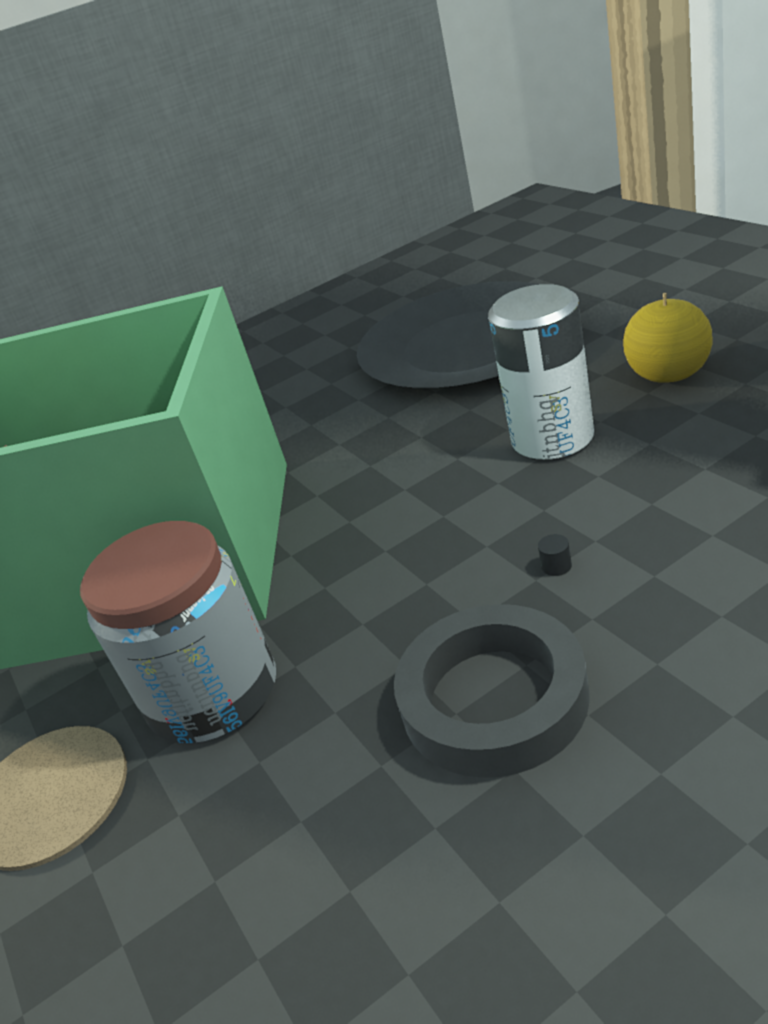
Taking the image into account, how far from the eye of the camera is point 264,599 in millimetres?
645

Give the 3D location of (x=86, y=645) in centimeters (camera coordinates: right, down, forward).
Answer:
(-21.4, 9.6, 65.1)

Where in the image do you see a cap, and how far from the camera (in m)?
(555, 555), 0.592 m

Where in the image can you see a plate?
(436, 338)

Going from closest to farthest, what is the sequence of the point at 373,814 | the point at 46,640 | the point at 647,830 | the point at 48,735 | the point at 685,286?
the point at 647,830
the point at 373,814
the point at 48,735
the point at 46,640
the point at 685,286

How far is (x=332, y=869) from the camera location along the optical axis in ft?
1.530

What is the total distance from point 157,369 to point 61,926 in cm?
42.1

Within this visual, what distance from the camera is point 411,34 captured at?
1249 mm

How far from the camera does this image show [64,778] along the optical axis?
0.556 m

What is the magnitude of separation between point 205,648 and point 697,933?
0.289 meters

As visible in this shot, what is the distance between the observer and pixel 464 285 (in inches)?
40.18

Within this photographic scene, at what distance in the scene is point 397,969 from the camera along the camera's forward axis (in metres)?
0.417

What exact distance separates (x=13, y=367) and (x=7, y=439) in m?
0.071

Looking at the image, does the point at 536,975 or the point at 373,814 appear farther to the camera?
the point at 373,814

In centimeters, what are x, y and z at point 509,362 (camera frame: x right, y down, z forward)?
(9.3, -11.0, 66.6)

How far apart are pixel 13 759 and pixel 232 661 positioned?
17.0 centimetres

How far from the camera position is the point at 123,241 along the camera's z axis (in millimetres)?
1154

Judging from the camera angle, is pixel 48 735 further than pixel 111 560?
Yes

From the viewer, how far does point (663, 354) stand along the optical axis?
0.721 meters
